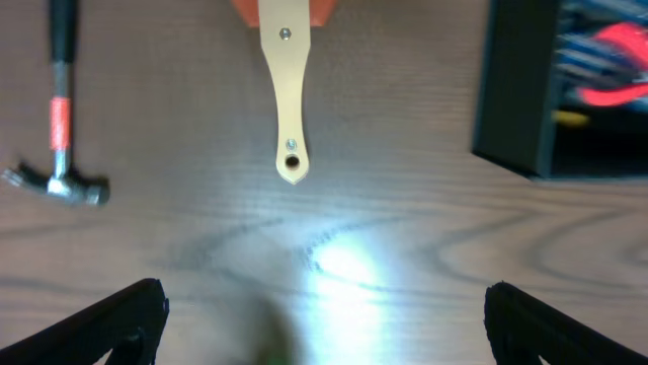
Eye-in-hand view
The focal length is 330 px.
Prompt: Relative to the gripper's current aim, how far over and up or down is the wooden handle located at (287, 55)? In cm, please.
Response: left by 2.7 centimetres, then up by 5.2 centimetres

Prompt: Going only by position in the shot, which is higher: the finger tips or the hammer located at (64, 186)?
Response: the hammer located at (64, 186)

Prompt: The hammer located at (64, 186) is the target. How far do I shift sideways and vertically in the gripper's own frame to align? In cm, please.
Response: left by 19.3 centimetres, then down by 3.5 centimetres

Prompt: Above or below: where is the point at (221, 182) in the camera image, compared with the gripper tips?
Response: above

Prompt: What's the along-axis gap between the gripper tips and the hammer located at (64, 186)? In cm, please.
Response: 14.3 centimetres

